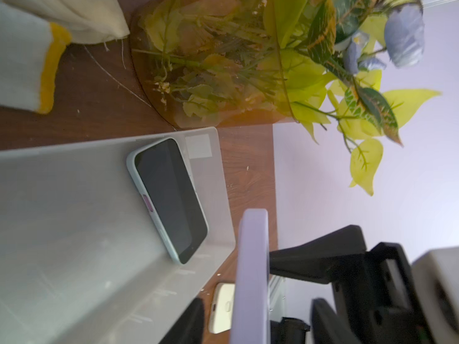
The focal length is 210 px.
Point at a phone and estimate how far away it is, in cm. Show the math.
Location: (156, 166)
Opposite edges: (148, 145), (193, 254)
Span in pixels = sqrt((193 - 148)**2 + (254 - 145)**2) = 118 px
Real span ~ 15.6 cm
Distance from the camera = focal length * real span / span in pixels = 210 * 15.6 / 118 = 27.8 cm
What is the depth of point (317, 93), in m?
0.231
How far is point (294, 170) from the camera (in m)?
0.731
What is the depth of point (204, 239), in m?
0.327
